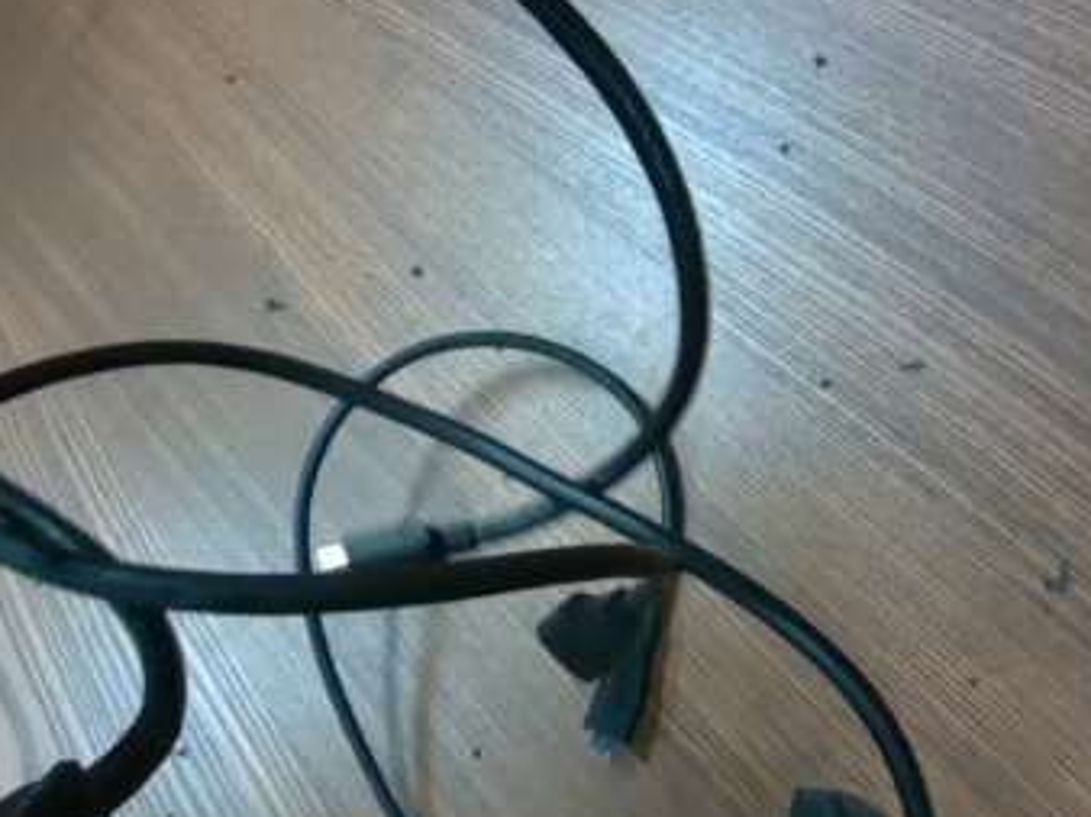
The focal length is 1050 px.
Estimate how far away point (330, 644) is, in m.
0.399
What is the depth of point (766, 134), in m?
0.340
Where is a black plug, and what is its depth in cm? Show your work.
Pixel: (601, 631)
Edge pixels: (549, 652), (651, 672)
Size in the image = √((651 - 549)² + (672 - 652)²) = 104 px
Physical size ≈ 3.4 cm
Depth = focal length × physical size / size in the image = 1050 × 3.4 / 104 = 34.3 cm
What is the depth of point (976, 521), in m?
0.290
